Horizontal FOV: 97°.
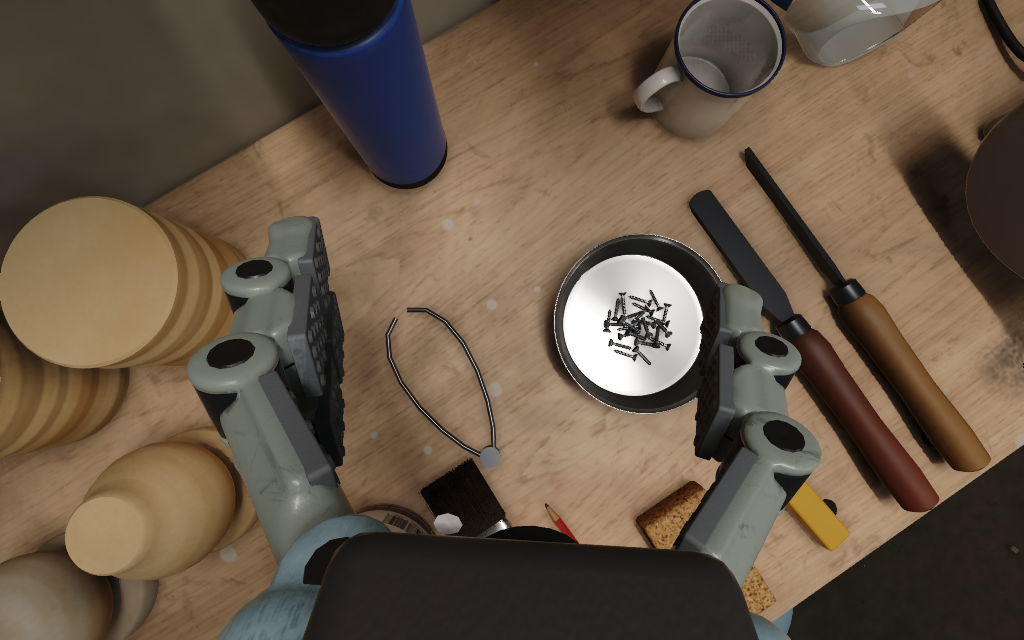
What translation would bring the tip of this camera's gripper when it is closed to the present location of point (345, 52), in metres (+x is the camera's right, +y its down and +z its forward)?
(-0.087, -0.127, 0.085)

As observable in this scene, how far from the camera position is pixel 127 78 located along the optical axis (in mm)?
304

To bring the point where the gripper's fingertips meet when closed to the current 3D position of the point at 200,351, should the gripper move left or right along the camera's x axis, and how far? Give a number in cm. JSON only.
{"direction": "left", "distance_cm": 6.0}

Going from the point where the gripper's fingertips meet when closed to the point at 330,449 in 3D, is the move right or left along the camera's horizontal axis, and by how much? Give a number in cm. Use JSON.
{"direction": "left", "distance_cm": 4.7}

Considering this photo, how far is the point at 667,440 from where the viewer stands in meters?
0.413

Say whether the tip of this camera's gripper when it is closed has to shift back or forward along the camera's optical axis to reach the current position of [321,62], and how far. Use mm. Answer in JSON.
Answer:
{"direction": "forward", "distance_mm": 91}

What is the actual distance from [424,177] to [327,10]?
20.2 cm

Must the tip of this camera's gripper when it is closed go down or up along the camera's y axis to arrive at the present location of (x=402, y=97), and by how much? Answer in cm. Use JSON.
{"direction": "up", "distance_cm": 13.1}

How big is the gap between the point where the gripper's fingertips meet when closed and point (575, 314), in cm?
26.6

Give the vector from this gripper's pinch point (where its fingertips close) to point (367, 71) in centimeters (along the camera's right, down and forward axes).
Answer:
(-8.1, -12.6, 10.2)

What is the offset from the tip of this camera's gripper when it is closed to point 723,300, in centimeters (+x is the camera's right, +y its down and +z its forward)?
(5.8, 0.3, -1.3)

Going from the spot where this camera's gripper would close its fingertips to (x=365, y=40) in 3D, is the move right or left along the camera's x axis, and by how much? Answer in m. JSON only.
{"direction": "left", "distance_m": 0.077}

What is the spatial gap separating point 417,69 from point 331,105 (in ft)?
0.192

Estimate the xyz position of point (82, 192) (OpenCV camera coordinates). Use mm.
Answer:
(-344, -102, 365)

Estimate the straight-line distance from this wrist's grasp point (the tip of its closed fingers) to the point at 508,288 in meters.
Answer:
0.274

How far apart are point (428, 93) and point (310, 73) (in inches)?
3.40

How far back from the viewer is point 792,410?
41.8 cm

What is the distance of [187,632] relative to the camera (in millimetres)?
390

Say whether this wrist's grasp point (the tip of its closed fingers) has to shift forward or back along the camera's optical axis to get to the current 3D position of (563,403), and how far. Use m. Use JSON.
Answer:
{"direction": "forward", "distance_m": 0.267}

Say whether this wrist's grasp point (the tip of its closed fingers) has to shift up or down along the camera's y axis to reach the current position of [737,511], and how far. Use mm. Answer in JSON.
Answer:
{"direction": "down", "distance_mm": 42}
